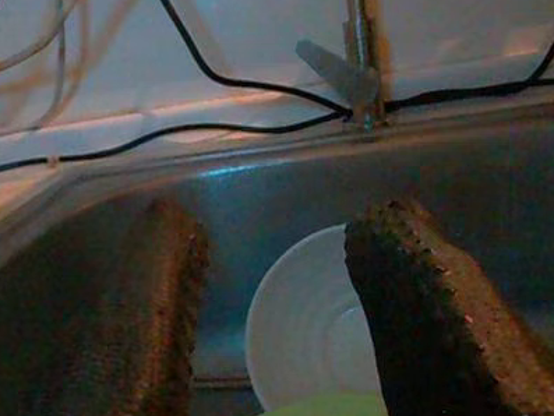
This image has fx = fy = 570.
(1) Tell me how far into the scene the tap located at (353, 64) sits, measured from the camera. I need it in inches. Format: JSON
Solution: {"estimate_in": 17.7}
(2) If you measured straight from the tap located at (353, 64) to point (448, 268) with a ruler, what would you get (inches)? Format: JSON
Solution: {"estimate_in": 15.5}
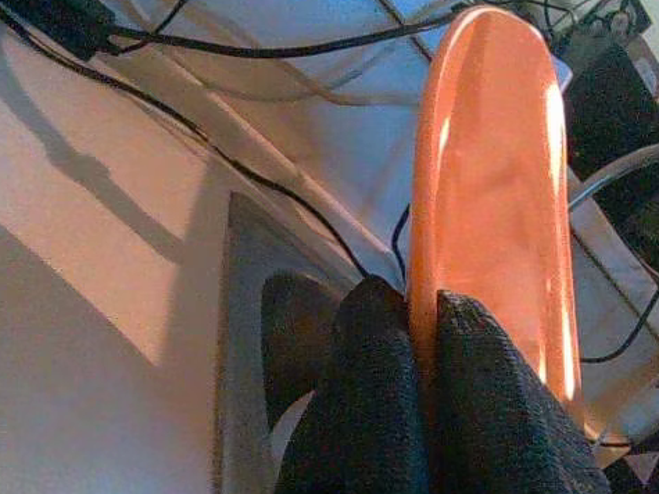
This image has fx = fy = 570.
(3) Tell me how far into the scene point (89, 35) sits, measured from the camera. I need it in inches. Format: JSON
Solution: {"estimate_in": 17.2}
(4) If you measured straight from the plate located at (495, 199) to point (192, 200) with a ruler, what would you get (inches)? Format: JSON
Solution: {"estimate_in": 11.5}
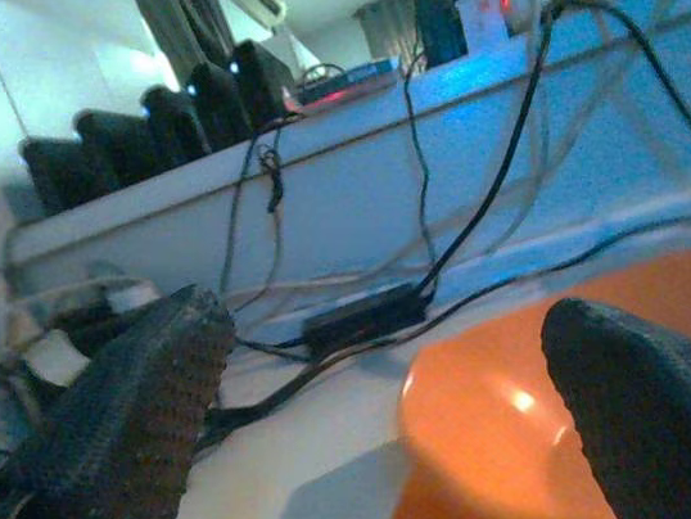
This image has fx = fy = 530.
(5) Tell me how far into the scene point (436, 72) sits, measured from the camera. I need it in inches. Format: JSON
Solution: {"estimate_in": 21.0}
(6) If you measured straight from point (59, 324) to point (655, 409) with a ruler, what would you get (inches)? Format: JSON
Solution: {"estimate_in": 22.8}
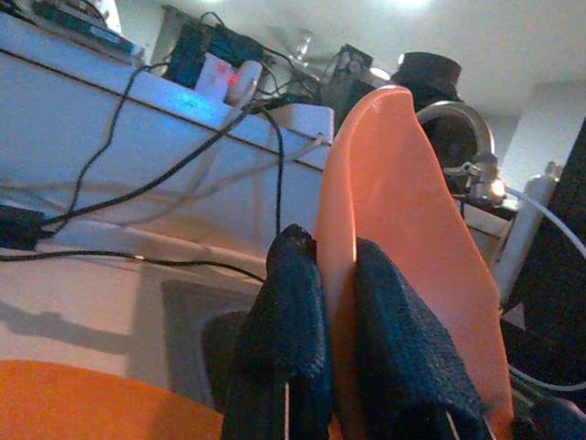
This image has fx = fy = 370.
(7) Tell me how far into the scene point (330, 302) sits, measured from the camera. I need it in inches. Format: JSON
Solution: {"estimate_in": 2.9}
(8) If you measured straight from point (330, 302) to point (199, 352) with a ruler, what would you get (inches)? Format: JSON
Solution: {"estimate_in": 12.6}
